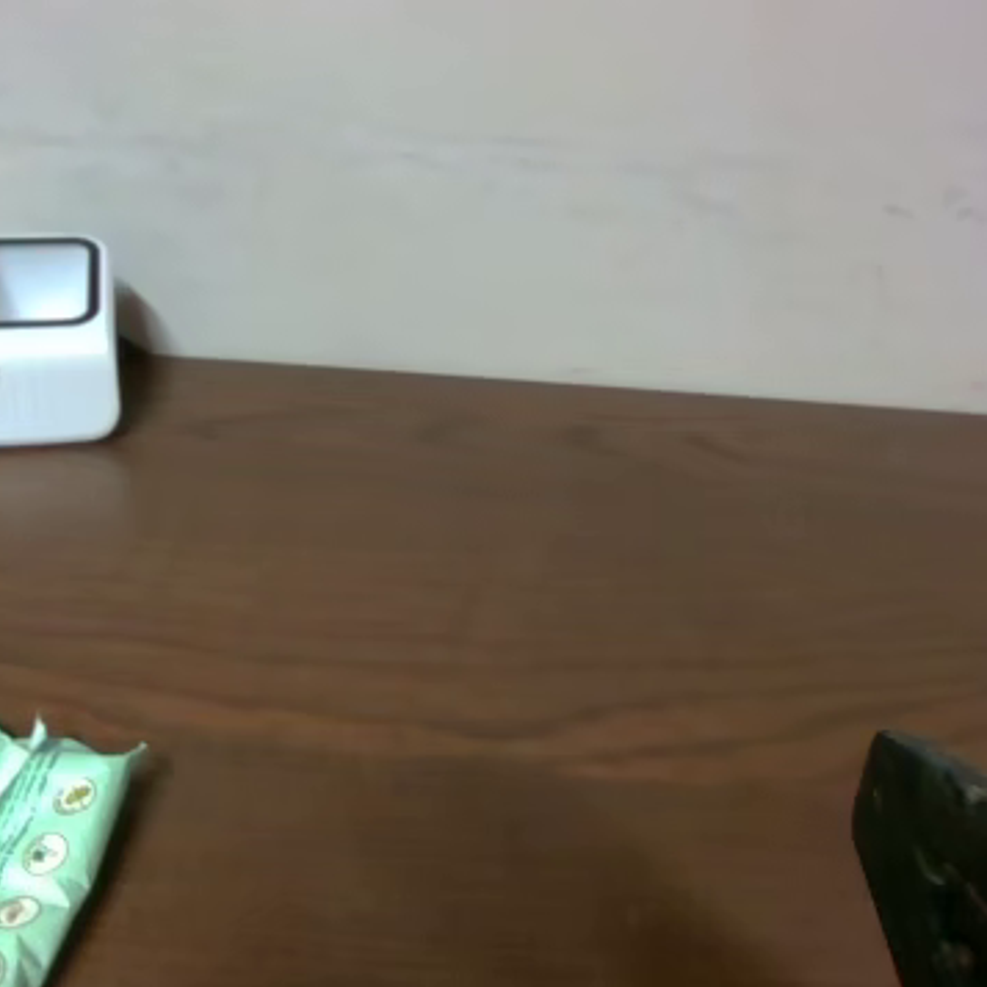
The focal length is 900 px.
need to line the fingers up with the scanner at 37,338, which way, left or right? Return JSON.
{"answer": "left"}
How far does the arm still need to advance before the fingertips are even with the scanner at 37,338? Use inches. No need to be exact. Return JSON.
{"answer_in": 16}
